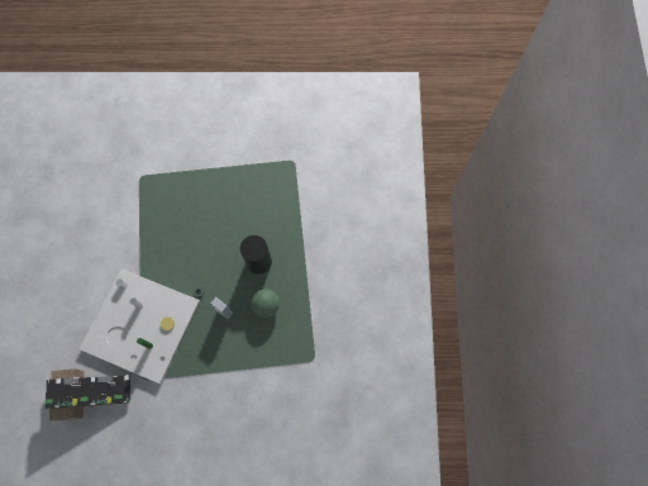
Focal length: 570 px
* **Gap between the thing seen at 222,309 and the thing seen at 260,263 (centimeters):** 8.1
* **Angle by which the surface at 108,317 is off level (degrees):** 0
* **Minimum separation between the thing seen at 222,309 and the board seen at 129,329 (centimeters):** 3.6
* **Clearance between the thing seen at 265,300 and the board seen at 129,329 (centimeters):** 9.8
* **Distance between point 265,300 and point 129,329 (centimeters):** 25.4
